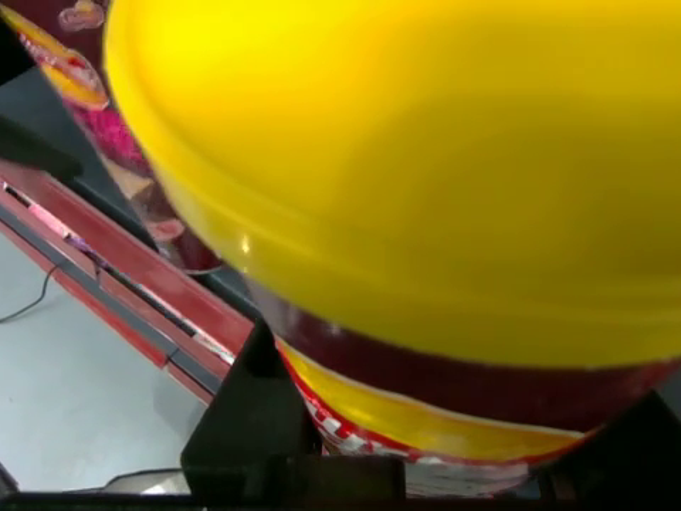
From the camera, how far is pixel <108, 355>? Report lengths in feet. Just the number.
4.2
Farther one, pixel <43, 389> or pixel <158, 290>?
pixel <43, 389>
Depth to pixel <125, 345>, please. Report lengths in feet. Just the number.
4.2
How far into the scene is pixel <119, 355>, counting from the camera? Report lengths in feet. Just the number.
4.1
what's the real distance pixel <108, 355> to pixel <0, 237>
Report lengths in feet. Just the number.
1.7
